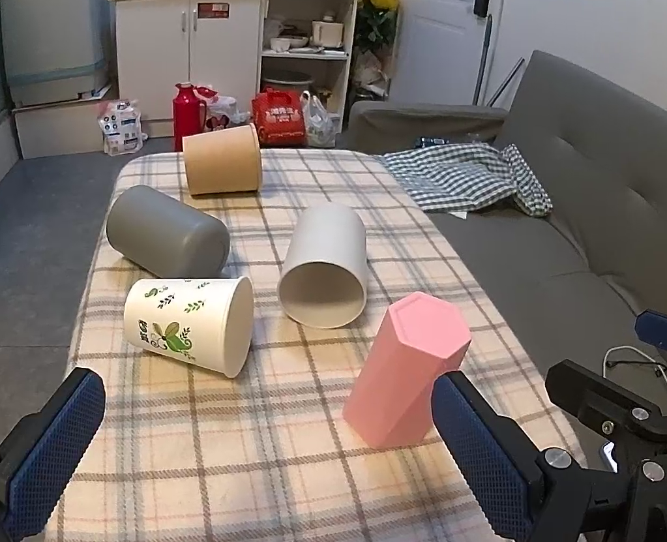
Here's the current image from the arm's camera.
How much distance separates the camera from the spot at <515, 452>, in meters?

0.076 m

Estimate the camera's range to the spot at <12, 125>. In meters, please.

1.417 m

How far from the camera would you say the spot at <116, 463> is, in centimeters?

20.8 cm

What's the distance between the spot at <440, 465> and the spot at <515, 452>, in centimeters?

20.4 cm

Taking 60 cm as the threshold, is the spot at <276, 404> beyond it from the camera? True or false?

false

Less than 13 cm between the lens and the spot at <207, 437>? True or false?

false

